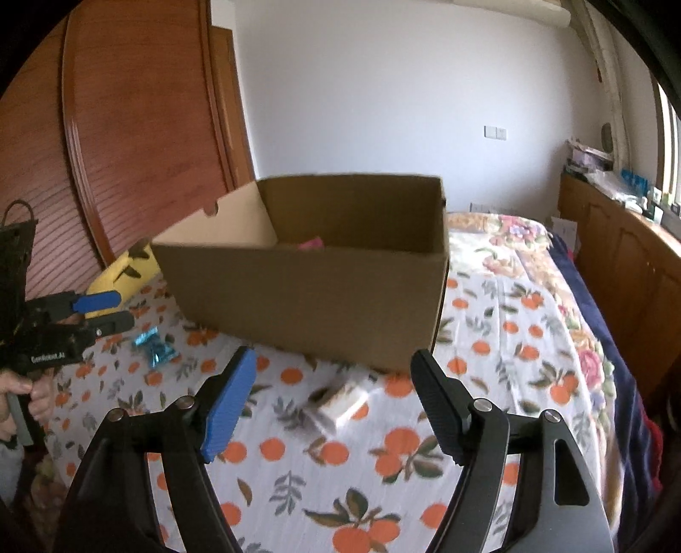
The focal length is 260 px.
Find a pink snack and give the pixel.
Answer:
(310, 243)

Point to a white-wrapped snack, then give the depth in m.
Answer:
(340, 402), 0.194 m

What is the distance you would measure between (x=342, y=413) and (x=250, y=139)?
2.37 metres

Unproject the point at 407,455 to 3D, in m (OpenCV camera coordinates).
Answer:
(0.055, 0.131, 0.160)

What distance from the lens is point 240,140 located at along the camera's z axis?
185.2cm

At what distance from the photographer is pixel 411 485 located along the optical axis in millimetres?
139

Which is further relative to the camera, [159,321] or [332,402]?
[159,321]

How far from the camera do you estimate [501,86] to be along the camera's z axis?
1.16 m

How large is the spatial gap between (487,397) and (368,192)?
308 mm

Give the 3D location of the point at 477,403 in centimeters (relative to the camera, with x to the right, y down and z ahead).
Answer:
(4.8, 4.0, 7.0)

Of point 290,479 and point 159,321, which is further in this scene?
point 159,321

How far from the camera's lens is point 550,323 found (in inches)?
9.26

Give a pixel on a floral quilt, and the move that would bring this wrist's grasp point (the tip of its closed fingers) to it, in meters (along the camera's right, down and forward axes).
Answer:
(510, 229), offset (0.790, -0.267, 0.834)

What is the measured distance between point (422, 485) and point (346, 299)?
0.15 meters

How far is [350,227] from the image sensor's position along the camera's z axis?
0.41m

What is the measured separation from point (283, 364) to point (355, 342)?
8.3cm

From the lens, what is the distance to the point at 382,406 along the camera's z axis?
0.657 ft

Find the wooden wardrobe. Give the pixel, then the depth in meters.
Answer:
[127, 149], 0.593 meters

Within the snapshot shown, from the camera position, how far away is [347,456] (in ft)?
0.55

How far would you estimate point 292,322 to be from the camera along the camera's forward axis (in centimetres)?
22.8
